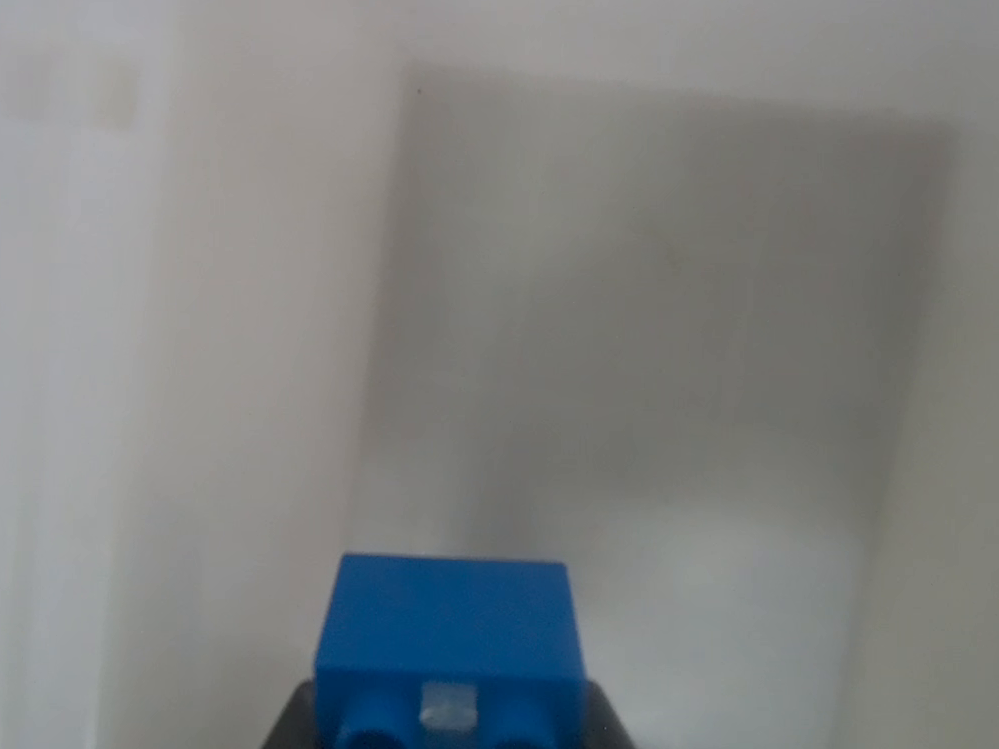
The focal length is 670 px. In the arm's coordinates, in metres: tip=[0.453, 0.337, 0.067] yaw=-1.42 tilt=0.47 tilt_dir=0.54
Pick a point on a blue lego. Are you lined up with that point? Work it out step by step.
Blue lego: pixel (447, 649)
Where the gripper would land: (444, 718)
Gap right in the picture ~ 0.004 m
Gap up in the picture ~ 0.017 m
Picture right, in the arm's axes = (cos(yaw), sin(yaw)) = (cos(-1.42), sin(-1.42)) = (0.150, -0.989)
Picture up, in the arm's axes = (-sin(yaw), cos(yaw)) = (0.989, 0.150)
Move = gap right * picture right + gap up * picture up = 0.004 * (0.150, -0.989) + 0.017 * (0.989, 0.150) = (0.017, -0.001) m
New position = tip + move = (0.453, 0.337) + (0.017, -0.001) = (0.470, 0.336) m
Length of the move = sqrt(0.017**2 + (-0.001)**2) = 0.017 m
Lined up (within 0.02 m)? 0.017 < 0.02, so yes
